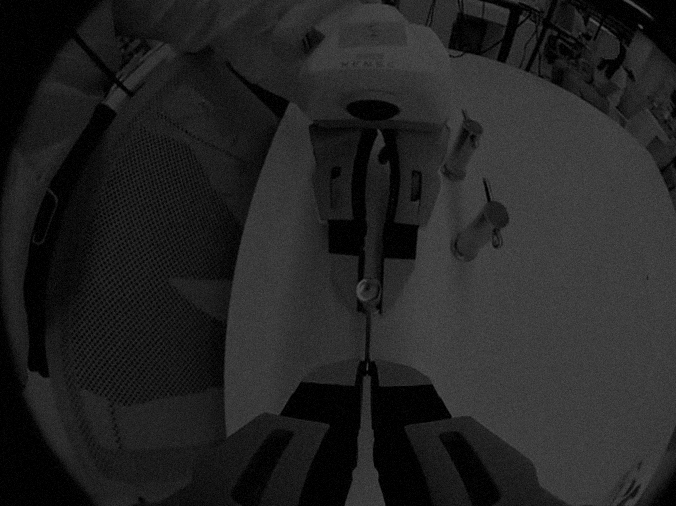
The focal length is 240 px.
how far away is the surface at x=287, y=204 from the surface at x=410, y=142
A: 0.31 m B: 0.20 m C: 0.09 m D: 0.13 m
D
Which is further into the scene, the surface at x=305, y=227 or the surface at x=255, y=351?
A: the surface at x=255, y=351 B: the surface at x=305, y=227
B
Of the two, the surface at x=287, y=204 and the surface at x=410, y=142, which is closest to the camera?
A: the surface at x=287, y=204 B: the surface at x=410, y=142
B
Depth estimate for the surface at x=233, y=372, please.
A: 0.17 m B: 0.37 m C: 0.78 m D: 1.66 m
A
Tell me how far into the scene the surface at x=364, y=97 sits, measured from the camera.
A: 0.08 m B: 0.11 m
A
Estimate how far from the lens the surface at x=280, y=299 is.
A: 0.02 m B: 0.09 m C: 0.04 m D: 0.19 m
D
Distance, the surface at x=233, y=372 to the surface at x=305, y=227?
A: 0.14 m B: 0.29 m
A
